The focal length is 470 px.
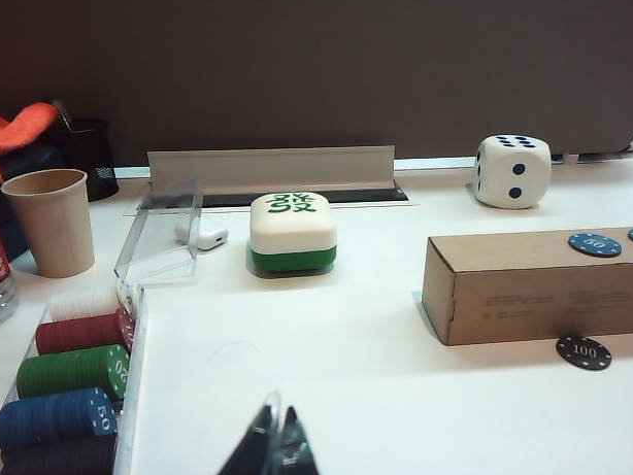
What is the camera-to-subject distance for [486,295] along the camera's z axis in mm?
358

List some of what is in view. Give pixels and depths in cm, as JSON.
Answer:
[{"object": "white-and-green case", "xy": [291, 232], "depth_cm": 45.3}, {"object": "chip rack", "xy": [61, 403], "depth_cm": 27.0}]

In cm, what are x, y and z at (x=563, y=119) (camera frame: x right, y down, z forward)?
(40.3, -19.3, 76.3)

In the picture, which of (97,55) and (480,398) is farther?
(97,55)

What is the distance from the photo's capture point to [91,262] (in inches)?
19.90

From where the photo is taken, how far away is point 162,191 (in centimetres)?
70.3

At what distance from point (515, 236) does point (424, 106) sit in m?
0.39

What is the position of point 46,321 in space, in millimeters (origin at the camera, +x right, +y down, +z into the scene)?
(-208, 65, 365)

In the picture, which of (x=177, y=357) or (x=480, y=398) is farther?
(x=177, y=357)

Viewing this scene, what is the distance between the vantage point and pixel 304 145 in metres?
0.74

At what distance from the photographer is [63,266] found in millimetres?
482

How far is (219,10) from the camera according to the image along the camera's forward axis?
64.4cm

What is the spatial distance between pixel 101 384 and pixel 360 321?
205 mm

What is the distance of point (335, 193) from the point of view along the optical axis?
0.69m

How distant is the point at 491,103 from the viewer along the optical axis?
2.424 feet

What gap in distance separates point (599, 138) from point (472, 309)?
59.5 cm

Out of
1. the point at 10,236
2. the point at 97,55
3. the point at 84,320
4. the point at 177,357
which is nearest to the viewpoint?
the point at 84,320

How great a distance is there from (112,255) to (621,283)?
1.626ft
